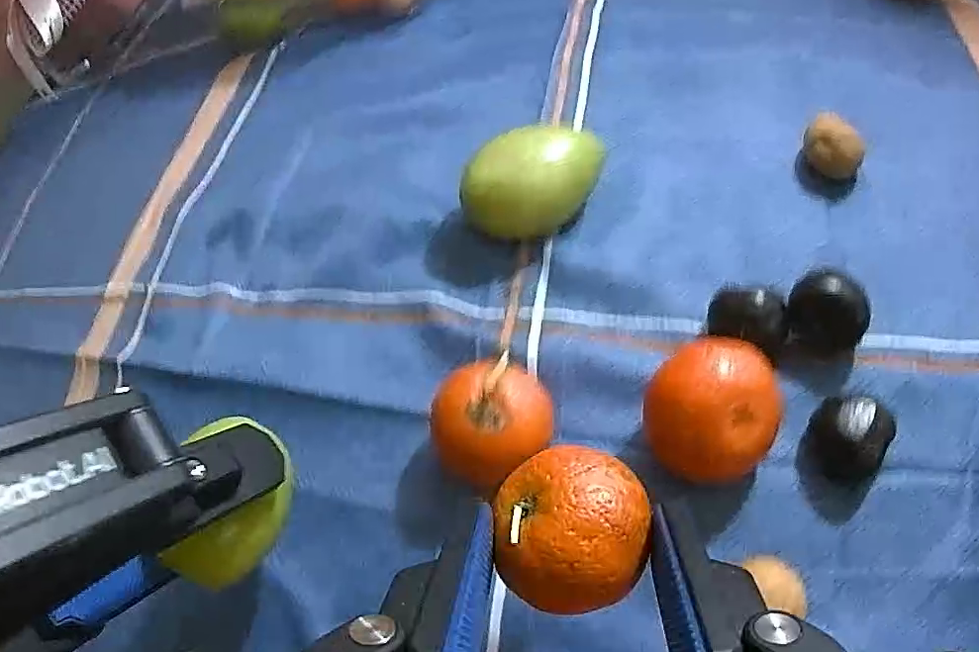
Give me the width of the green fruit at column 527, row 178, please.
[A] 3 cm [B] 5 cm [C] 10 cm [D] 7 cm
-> B
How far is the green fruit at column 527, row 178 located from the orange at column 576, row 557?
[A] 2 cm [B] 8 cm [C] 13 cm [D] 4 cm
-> C
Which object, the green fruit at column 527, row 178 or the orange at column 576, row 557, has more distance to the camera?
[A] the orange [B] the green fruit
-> B
